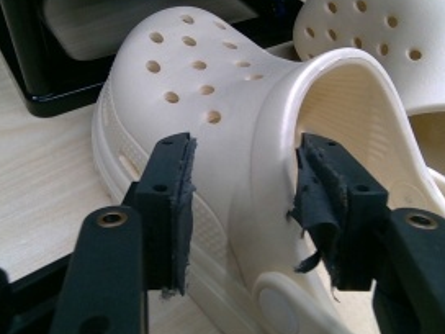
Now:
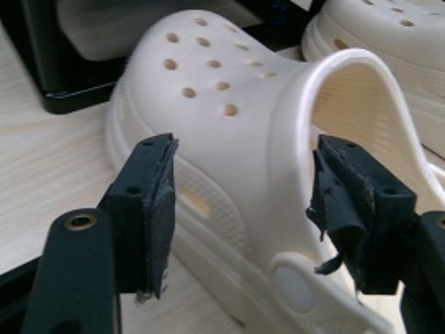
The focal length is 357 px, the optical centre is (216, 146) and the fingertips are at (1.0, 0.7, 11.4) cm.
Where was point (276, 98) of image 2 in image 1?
[261, 102]
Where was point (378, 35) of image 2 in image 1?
[374, 31]
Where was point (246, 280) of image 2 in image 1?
[230, 296]
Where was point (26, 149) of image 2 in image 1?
[11, 155]
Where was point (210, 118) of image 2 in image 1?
[193, 125]
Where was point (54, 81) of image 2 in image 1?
[38, 83]
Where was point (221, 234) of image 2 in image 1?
[206, 249]
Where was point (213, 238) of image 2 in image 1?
[199, 253]
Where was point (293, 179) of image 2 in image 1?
[276, 185]
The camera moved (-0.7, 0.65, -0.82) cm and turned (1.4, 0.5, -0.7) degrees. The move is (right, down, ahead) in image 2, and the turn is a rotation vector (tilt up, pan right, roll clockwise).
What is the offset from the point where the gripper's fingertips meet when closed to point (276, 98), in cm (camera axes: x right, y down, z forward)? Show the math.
Same point in image 1: (261, 102)
Lens distortion: small
Corrected for the turn = (261, 102) rotated by (-1.4, -0.5, 0.7) degrees = (258, 111)
Parallax in x = 258 - 276 = -18 px
Pixels from centre = 258 - 216 = 42 px
Depth = (focal length · move right - pixels from centre · move ahead) / parallax = (357 · (-0.7) - 42 · (-0.82)) / (-18) = (-249.9 - (-34.44)) / (-18) = -215.46 / (-18) = 12.0 cm
Right of the camera = (x - centre x) · depth / focal length = (276 - 216) · 12.0 / 357 = 2.0 cm
Down from the camera = (y - centre y) · depth / focal length = (98 - 146) · 12.0 / 357 = -1.6 cm
From the fingertips = (right, down, depth) - fingertips = (2.0, -1.6, 12.0) - (1.0, 0.7, 11.4) = (1.0, -2.3, 0.6) cm
Would closing now pinch that exact spot? no
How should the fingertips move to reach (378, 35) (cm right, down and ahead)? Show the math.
Same point in image 1: (374, 31)
Lens distortion: small
Corrected for the turn = (374, 31) rotated by (-1.4, -0.5, 0.7) degrees = (370, 43)
Parallax in x = 370 - 378 = -8 px, too small to triangulate
Depth by eye ≈ 25.5 cm
Right of the camera = (x - centre x) · depth / focal length = (378 - 216) · 25.5 / 357 = 11.6 cm
Down from the camera = (y - centre y) · depth / focal length = (35 - 146) · 25.5 / 357 = -7.9 cm
From the fingertips = (right, down, depth) - fingertips = (11.6, -7.9, 25.5) - (1.0, 0.7, 11.4) = (10.6, -8.6, 14.1) cm
Would closing now pinch that exact spot? no
